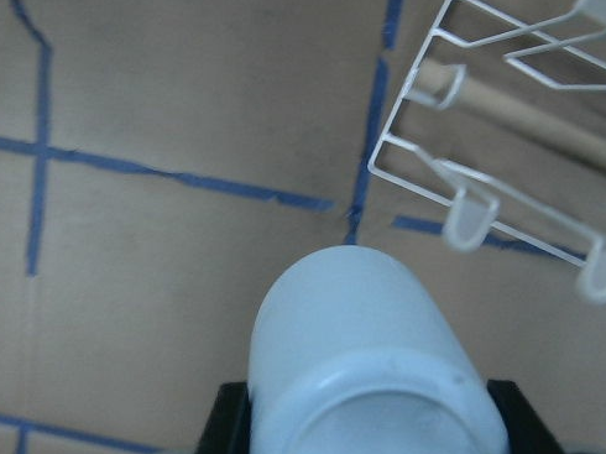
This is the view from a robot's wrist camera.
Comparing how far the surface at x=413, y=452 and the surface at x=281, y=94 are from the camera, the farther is the surface at x=281, y=94.
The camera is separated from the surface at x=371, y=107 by 415 millimeters.
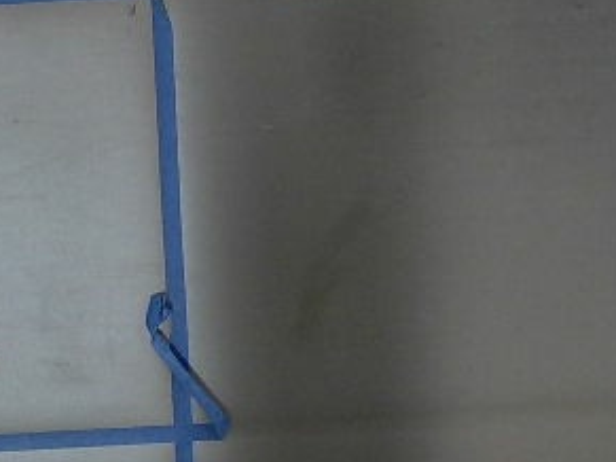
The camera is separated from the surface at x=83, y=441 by 532 millimeters.
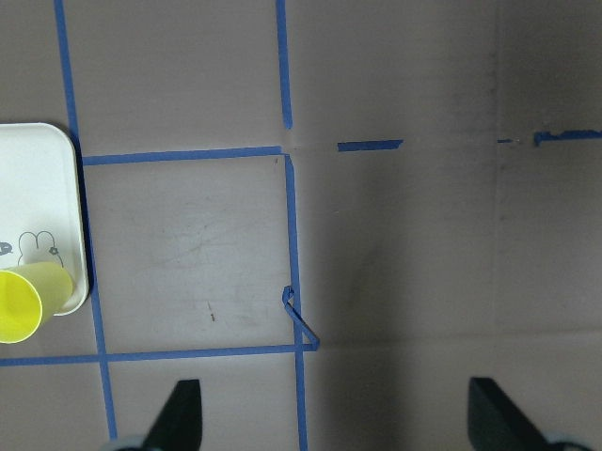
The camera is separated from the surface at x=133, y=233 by 508 millimeters.
